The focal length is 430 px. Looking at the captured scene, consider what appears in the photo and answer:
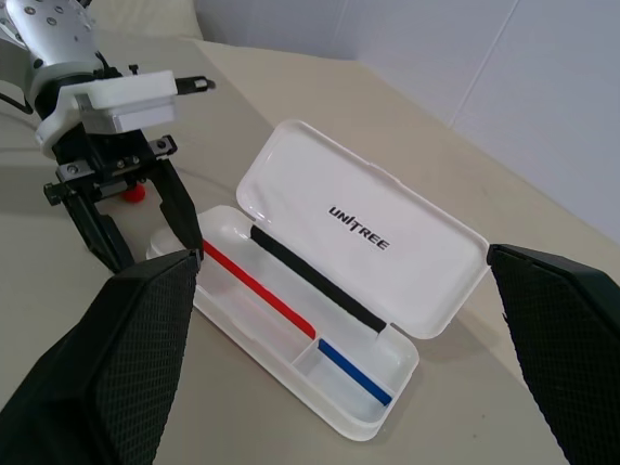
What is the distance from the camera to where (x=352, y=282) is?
0.949 ft

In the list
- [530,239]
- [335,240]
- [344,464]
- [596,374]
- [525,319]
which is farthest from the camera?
[530,239]

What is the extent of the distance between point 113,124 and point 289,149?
5.36 inches

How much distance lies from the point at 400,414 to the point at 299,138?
20.3 centimetres

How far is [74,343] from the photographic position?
0.062 metres

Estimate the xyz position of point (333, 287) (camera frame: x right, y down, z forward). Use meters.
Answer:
(0.017, 0.040, 0.309)

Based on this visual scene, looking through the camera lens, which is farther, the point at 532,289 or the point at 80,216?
the point at 80,216

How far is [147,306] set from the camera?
2.86 inches

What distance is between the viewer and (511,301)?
0.093m

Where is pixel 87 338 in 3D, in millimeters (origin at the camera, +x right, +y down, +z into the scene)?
(-33, 16, 63)

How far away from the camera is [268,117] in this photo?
1.839 ft

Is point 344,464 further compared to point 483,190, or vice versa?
point 483,190

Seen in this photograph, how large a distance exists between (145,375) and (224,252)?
0.259m

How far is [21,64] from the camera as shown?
0.832 feet

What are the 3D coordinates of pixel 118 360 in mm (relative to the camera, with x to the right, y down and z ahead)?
(-28, 19, 62)

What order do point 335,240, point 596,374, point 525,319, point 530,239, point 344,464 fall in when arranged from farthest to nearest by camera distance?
point 530,239, point 335,240, point 344,464, point 525,319, point 596,374

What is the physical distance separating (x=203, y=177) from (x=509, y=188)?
18.52 inches

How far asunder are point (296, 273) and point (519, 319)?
24.2 centimetres

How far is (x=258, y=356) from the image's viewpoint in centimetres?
26.9

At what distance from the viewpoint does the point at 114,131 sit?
8.33 inches

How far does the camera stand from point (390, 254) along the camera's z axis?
11.23 inches

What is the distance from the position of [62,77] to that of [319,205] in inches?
7.00

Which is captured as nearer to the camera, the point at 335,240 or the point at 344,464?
the point at 344,464
